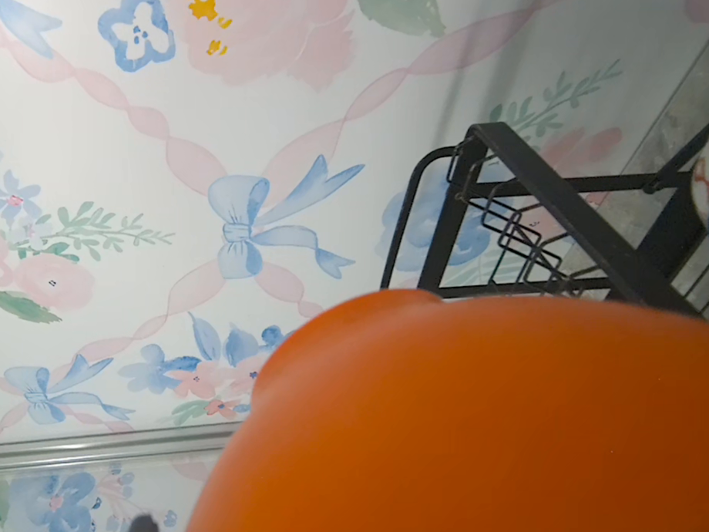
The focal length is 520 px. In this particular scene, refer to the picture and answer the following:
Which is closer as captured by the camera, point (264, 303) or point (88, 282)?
point (88, 282)

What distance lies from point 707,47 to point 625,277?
35.1cm

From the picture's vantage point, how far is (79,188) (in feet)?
1.470

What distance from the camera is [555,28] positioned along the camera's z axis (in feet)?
1.610

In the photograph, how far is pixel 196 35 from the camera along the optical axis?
1.274 ft

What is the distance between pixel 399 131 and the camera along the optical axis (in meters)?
0.517

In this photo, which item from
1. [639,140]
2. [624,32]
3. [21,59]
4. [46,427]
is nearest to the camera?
[21,59]

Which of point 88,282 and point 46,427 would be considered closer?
point 88,282

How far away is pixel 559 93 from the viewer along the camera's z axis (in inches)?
21.28

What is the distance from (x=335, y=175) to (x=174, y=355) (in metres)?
0.322

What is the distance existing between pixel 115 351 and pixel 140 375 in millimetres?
64

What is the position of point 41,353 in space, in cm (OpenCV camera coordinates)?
(-40.1, 11.0, 59.1)

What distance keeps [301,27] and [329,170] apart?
0.143 metres

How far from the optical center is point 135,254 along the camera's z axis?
52.7 cm

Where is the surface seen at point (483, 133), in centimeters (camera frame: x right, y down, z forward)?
(7.0, -7.5, 34.9)

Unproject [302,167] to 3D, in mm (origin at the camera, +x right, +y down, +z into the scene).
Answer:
(-54, -90, 513)

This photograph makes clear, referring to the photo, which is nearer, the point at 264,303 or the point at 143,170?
the point at 143,170

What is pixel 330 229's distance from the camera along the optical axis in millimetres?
582

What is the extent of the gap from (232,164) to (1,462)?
0.600m

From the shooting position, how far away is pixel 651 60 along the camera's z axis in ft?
1.784

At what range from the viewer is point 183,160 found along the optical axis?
1.524ft

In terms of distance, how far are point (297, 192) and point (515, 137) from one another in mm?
236

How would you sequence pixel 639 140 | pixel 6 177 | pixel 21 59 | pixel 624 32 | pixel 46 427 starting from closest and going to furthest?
pixel 21 59, pixel 6 177, pixel 624 32, pixel 639 140, pixel 46 427
